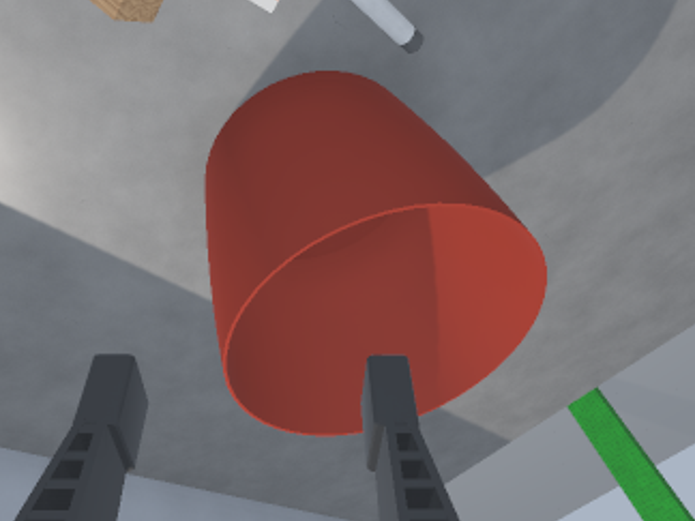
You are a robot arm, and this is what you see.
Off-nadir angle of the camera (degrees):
46°
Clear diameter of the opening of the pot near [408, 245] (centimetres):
20.7 cm
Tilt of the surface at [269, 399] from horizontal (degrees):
89°
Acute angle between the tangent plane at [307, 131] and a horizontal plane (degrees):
85°
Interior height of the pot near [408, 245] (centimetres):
18.4 cm
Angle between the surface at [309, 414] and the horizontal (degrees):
89°
